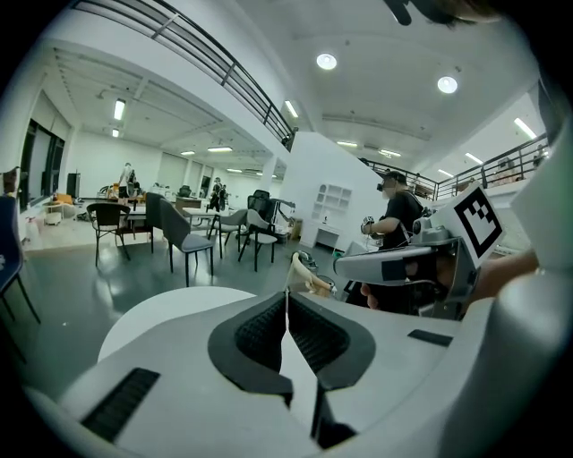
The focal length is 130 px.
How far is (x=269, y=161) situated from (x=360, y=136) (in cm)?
597.7

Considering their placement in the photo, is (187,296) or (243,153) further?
(243,153)

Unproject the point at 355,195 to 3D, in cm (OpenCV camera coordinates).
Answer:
(211.1, -85.9, 385.2)

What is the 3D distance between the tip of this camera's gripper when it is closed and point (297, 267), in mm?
740

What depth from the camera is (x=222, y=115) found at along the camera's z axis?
2.174 metres

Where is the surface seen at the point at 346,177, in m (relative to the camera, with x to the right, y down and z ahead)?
(1.864, -1.454, 3.968)

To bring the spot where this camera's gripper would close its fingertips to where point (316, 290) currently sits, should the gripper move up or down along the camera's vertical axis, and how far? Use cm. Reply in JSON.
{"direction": "down", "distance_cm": 31.7}

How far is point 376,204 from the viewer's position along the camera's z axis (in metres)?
3.633

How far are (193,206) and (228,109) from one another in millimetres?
3665

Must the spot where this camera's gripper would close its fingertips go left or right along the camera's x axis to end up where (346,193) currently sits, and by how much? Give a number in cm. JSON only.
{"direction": "right", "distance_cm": 182.3}

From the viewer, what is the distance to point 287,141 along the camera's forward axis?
481.5cm

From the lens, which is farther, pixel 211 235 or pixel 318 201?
pixel 318 201

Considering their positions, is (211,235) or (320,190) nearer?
(211,235)

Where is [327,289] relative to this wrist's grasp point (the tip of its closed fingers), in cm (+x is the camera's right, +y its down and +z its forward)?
(20.5, 29.8, 55.0)

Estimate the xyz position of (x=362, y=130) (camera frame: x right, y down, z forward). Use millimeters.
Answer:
(3964, -4940, 5776)

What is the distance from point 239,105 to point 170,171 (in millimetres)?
5096

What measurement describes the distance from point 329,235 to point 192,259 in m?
3.611

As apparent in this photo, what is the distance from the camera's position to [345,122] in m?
5.722

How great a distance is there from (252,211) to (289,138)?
4.143 m

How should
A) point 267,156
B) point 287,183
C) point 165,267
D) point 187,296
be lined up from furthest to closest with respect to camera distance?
1. point 287,183
2. point 267,156
3. point 165,267
4. point 187,296

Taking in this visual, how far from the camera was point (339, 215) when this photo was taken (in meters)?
4.027

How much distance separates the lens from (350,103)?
4.429 meters

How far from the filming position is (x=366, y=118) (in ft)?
16.268

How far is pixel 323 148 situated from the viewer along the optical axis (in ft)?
13.953

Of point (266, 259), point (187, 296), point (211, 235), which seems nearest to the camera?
point (187, 296)

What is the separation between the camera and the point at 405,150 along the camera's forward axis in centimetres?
563.6

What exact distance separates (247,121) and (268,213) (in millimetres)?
2291
